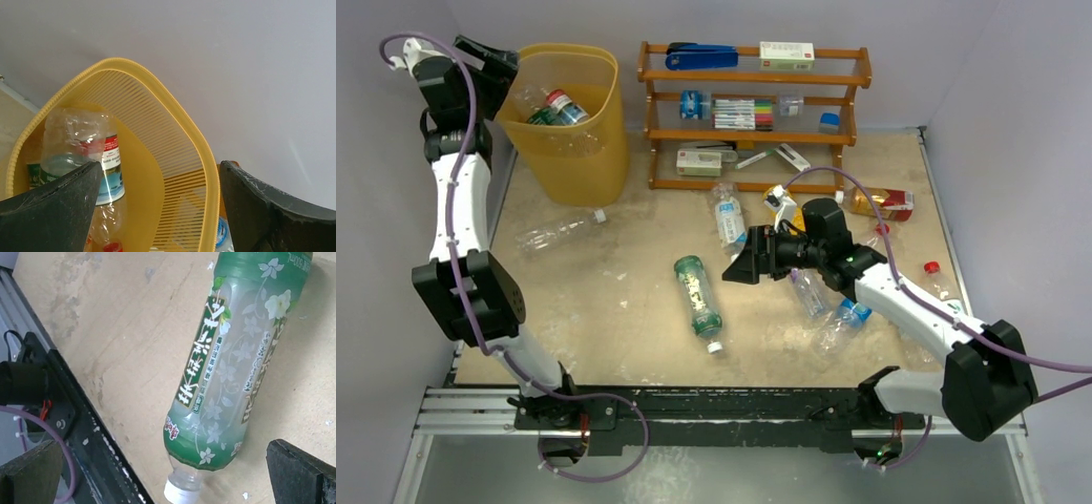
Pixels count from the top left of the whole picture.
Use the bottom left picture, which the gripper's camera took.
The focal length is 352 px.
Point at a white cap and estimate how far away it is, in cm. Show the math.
Position in the image: (183, 491)
Opposite edges: (164, 490), (196, 501)
Size in the image = √((196 − 164)² + (501 − 490)²) = 34 px
True size ≈ 2.8 cm
Depth = focal length × true size / size in the image = 352 × 2.8 / 34 = 29.0 cm
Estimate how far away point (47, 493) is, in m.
0.131
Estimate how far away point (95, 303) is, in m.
0.457
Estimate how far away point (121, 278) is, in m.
0.421
